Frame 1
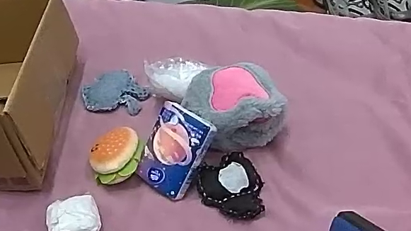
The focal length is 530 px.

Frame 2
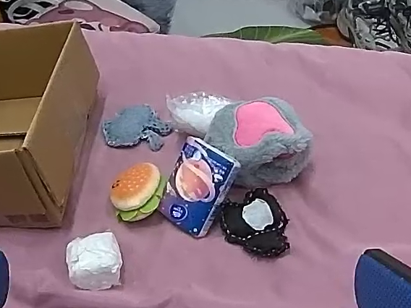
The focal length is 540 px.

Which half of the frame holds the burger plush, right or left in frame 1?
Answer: Left.
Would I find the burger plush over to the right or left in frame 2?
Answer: Left.
